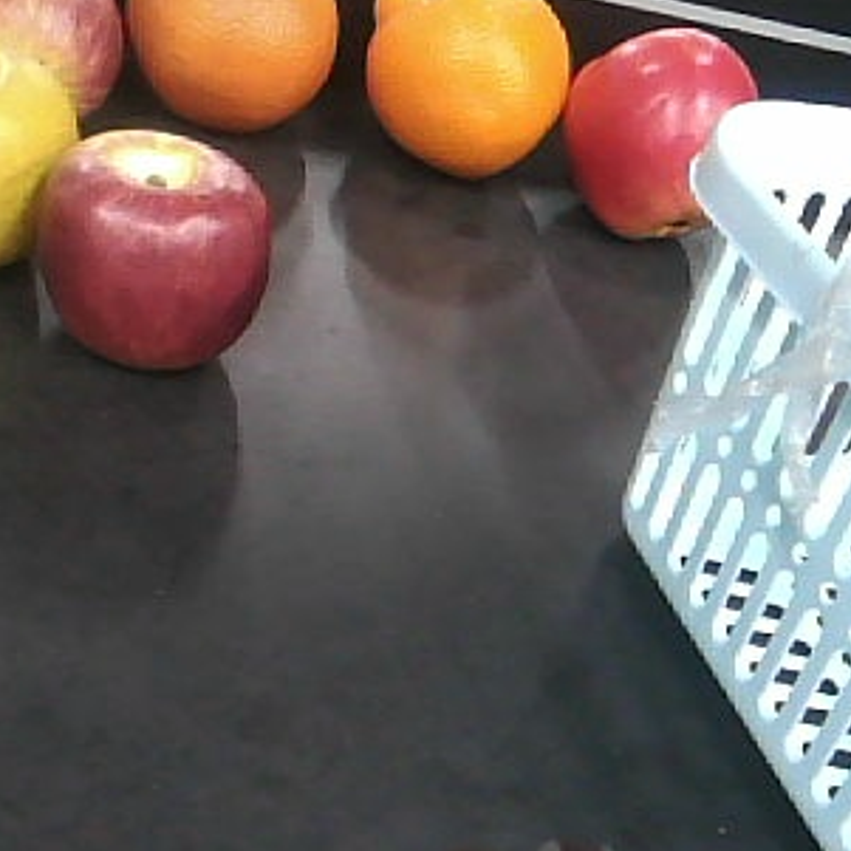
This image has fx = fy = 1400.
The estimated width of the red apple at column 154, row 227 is 78 mm.
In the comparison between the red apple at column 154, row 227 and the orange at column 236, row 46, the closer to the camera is the red apple.
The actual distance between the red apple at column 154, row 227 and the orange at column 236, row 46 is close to 185 mm.
